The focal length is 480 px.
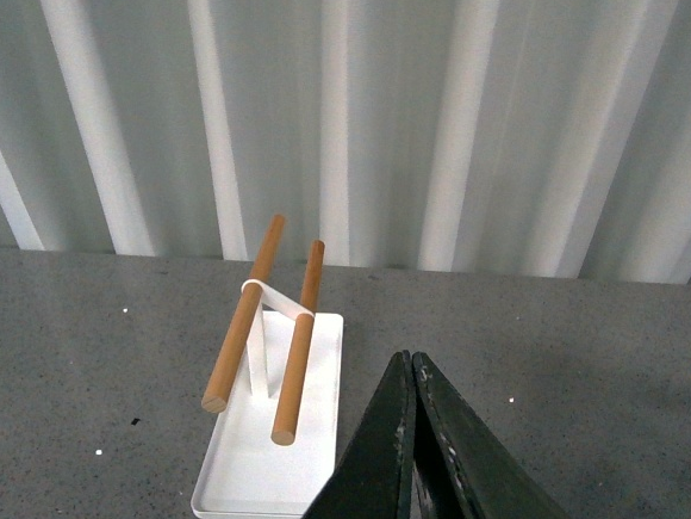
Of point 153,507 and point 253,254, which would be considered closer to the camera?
point 153,507

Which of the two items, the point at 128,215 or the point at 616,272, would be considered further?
the point at 616,272

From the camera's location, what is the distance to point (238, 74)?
21.34 inches

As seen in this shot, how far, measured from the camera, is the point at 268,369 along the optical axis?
1.585ft

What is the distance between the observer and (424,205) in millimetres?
649

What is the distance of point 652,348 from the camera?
0.55 metres

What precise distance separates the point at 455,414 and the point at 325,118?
533 mm

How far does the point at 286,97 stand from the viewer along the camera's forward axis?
59.2cm

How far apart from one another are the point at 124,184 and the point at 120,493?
388mm

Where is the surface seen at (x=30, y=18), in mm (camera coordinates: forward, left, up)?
(547, 353, 270)

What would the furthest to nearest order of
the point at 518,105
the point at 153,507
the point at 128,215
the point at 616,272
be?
the point at 616,272 > the point at 128,215 > the point at 518,105 > the point at 153,507

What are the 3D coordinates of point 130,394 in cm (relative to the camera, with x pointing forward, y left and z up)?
(46.1, 20.8, -13.1)

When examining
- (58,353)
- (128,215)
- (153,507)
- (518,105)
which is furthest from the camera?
(128,215)

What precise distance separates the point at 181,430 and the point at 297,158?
0.37m

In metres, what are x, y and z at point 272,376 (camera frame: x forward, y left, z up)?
(0.475, 0.073, -0.117)

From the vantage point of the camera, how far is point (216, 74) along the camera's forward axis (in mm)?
528

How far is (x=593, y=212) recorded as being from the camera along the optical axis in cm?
62.7

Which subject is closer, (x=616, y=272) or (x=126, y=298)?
(x=126, y=298)

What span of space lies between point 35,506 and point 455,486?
0.42 m

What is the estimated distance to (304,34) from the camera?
0.55 metres

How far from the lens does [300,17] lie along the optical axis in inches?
21.23

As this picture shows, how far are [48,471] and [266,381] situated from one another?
7.39 inches

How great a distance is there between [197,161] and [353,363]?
34.4cm
